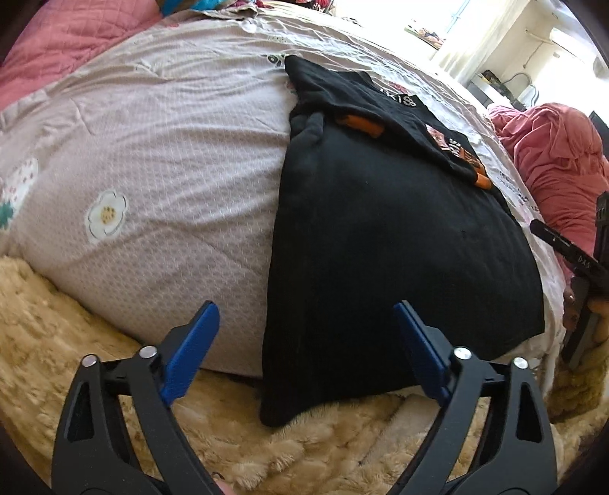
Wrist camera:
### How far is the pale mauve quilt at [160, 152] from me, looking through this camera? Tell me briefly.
Around 137 mm.

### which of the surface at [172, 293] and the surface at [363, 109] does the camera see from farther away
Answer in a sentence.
I'd go with the surface at [363, 109].

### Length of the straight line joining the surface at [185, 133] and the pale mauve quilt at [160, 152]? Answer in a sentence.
It comes to 27 mm.

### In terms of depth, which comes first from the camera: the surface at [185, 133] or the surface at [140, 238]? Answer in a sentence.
I'd say the surface at [140, 238].

